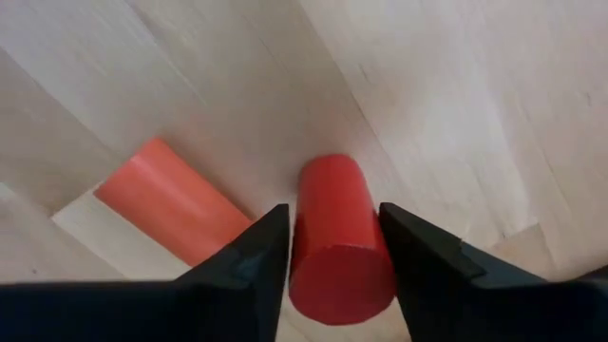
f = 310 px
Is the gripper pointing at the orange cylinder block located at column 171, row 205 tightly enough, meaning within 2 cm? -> nope
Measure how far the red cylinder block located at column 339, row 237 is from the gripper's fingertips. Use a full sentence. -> The Euclidean distance from the gripper fingertips to the red cylinder block located at column 339, row 237 is 2.8 cm.
